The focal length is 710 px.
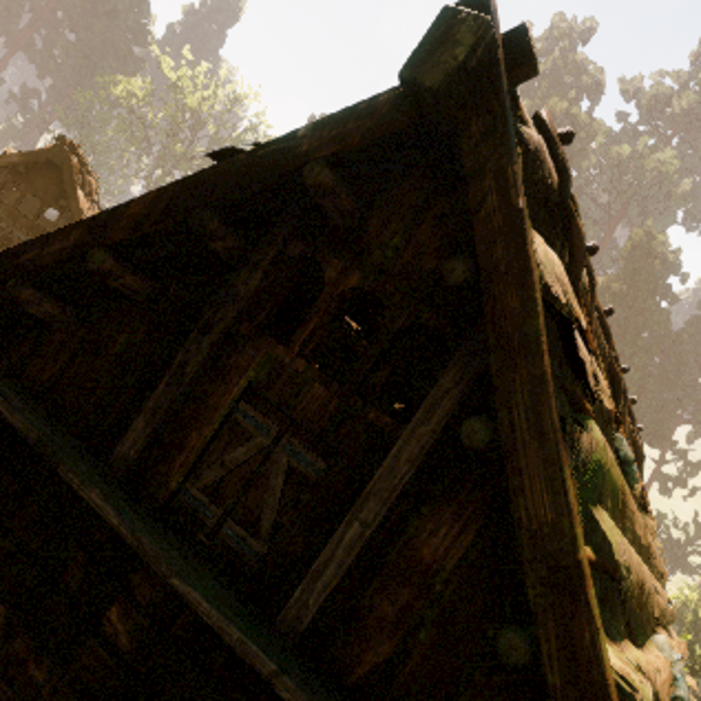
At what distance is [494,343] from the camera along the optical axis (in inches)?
165

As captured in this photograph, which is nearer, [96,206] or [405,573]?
[405,573]

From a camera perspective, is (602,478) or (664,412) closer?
(602,478)

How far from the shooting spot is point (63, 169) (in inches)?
917

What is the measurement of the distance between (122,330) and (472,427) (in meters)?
3.64

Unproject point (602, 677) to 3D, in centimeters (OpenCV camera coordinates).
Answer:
(127, 164, 327)

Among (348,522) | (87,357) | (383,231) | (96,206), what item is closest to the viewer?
(348,522)

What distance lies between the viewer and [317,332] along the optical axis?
18.2 feet

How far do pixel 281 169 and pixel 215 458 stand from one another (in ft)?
7.34

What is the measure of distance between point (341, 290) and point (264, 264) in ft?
2.42

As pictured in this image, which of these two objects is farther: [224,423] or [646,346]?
[646,346]

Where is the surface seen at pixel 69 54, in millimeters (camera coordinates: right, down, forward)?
(-30093, -31446, 84714)

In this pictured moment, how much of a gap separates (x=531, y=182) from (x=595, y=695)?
3684 millimetres

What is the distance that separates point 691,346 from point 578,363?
217ft

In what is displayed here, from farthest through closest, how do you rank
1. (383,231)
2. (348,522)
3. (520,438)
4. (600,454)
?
(383,231) → (348,522) → (600,454) → (520,438)

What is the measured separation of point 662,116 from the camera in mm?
77709

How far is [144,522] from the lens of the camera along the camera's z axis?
5195 millimetres

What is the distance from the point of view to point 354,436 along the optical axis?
16.5 ft

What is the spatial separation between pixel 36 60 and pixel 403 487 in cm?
9518

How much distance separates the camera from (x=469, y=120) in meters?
4.78

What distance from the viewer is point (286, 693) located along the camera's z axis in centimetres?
404

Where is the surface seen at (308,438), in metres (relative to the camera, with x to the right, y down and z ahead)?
(-0.30, 0.68, 5.27)

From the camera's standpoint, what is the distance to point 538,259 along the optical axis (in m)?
4.49
